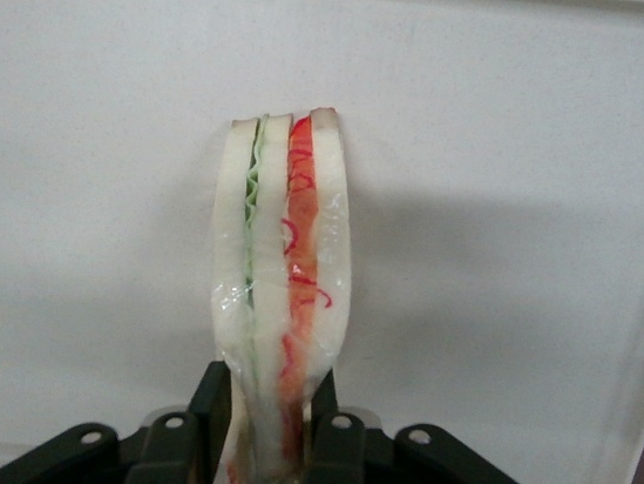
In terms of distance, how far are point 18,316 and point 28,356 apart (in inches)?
0.89

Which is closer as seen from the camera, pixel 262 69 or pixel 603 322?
pixel 262 69

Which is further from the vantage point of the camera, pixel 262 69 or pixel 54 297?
pixel 54 297

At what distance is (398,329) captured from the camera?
0.229m

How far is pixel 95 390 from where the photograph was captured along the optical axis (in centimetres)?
23.6

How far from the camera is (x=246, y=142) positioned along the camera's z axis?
17.8 cm

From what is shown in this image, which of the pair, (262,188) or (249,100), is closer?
(262,188)

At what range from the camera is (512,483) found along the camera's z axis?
9.5 centimetres

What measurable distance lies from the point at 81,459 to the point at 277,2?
177 mm

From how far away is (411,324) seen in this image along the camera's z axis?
22.8 cm

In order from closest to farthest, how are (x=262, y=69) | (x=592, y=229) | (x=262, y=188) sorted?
(x=262, y=188), (x=262, y=69), (x=592, y=229)

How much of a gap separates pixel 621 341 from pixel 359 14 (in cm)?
20.3

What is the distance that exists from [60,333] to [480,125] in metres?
0.227

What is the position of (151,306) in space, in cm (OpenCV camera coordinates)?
(-8.5, 3.2, 22.4)

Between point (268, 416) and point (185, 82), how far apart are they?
0.466ft

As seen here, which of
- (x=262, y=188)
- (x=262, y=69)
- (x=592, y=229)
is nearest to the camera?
(x=262, y=188)

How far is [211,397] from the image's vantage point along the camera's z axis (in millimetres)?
132

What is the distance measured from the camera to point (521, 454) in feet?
0.822

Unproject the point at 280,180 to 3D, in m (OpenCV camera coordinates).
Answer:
(-0.015, -0.022, 0.164)

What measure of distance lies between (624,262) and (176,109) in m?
0.221

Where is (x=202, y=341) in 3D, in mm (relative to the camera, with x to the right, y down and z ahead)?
(-61, 50, 229)

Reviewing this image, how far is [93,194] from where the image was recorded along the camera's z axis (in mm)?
208

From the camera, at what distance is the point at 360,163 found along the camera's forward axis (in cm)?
20.7
